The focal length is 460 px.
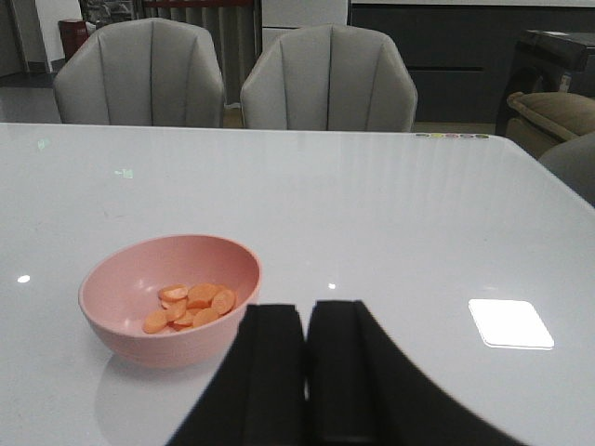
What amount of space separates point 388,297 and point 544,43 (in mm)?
1695

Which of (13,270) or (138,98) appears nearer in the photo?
(13,270)

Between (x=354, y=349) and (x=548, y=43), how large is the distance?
195.1 centimetres

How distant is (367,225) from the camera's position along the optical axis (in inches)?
21.87

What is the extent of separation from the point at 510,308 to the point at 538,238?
0.154 meters

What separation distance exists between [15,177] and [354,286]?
54.3 centimetres

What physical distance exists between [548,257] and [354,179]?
0.916 feet

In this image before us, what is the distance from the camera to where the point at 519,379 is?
0.343 meters

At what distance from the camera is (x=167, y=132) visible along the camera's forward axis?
0.893m

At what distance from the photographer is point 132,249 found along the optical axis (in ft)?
1.297

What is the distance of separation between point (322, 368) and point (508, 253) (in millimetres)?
476

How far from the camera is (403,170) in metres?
0.718

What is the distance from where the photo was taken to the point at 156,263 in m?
0.406

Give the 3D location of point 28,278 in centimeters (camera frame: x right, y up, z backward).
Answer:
(-26.1, -6.5, -45.3)

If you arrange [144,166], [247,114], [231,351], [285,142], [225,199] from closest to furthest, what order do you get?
[231,351] < [225,199] < [144,166] < [285,142] < [247,114]

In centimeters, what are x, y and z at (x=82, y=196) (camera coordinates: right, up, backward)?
(-28.7, 2.1, -62.3)

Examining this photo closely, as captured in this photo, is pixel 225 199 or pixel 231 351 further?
pixel 225 199

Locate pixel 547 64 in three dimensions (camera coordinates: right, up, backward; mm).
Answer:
(909, 533, -1665)

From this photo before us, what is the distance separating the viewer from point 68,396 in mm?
325

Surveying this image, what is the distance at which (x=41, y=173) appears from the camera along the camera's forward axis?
2.291ft

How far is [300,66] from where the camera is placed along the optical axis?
1263mm

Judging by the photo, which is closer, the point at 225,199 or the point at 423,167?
the point at 225,199

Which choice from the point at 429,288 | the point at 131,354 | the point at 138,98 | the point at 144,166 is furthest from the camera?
the point at 138,98
